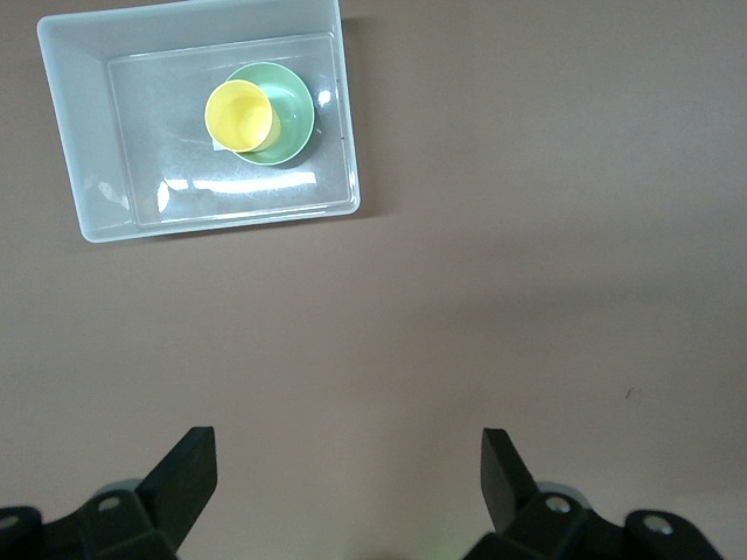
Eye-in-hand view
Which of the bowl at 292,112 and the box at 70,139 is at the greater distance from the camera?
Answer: In this photo, of the bowl at 292,112 and the box at 70,139, the more distant one is the bowl.
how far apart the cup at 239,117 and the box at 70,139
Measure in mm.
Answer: The distance separating the cup at 239,117 and the box at 70,139 is roughly 187 mm.
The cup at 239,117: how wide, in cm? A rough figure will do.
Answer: The breadth of the cup at 239,117 is about 8 cm.
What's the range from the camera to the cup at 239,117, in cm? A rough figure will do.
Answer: The depth of the cup at 239,117 is 54 cm.
